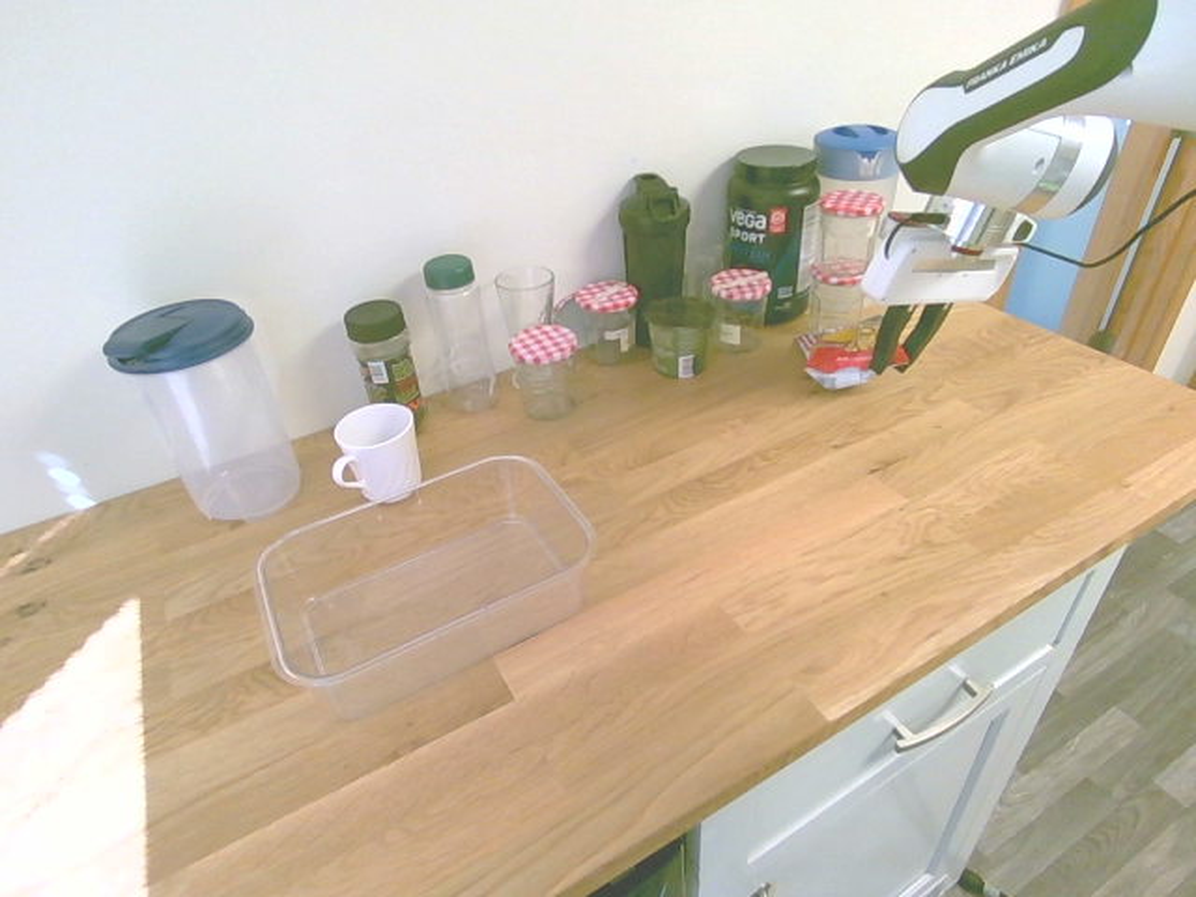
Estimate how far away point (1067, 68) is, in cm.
48.4
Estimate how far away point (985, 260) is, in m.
0.809
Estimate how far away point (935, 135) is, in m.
0.610
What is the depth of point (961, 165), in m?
0.616
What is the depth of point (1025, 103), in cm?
52.1
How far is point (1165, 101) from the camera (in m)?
0.456
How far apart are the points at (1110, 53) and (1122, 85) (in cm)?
2.1
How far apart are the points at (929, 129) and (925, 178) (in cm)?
3.9
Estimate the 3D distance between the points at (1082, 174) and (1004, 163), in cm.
6.6
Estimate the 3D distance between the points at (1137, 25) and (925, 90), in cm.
20.2
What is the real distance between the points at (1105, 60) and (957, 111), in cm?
13.4
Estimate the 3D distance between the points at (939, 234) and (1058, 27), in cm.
26.9
